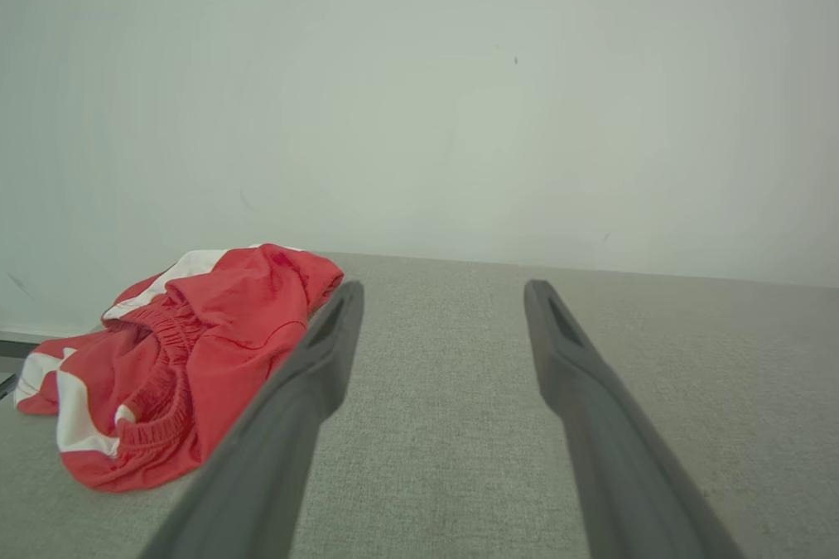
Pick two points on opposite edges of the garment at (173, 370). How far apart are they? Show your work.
Real size ≈ 23.2 cm
Opposite edges: (57, 445), (336, 266)
Size in the image = √((336 - 57)² + (445 - 266)²) = 331 px
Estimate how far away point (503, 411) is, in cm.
26.8
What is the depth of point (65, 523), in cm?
19.5
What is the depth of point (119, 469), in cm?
20.4
